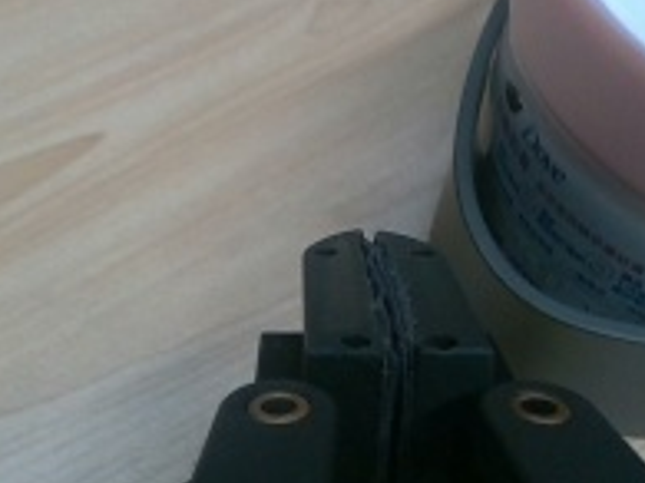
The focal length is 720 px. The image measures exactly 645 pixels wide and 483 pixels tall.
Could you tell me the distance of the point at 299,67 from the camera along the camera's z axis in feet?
0.634

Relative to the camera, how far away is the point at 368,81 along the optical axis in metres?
0.191

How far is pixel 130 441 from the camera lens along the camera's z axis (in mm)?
139

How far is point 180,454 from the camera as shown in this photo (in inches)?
5.41

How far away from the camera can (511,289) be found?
93 mm

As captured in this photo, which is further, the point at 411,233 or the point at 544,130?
the point at 411,233

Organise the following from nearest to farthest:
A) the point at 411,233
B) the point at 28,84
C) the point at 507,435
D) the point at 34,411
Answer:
the point at 507,435 < the point at 34,411 < the point at 411,233 < the point at 28,84

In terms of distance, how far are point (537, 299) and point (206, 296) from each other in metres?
0.083

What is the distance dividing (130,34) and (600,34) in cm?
13.9

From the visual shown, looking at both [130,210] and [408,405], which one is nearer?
[408,405]

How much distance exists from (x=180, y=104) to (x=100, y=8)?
45 millimetres

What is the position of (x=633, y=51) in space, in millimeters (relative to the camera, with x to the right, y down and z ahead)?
(40, -25, 95)

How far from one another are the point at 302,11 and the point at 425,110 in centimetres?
4.9

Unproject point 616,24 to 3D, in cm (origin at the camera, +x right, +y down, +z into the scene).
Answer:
(3.9, -2.9, 9.7)

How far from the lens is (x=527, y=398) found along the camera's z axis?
7.6 cm

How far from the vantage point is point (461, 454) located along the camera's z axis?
82 mm

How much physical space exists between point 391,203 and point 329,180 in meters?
0.016

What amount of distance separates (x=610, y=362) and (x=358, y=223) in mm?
81

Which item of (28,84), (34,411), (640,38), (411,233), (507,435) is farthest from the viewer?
(28,84)

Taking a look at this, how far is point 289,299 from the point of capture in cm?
15.6

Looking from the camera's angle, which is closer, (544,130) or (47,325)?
(544,130)

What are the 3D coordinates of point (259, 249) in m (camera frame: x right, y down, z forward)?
(-0.014, 0.002, 0.162)

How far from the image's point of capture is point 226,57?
0.195 meters
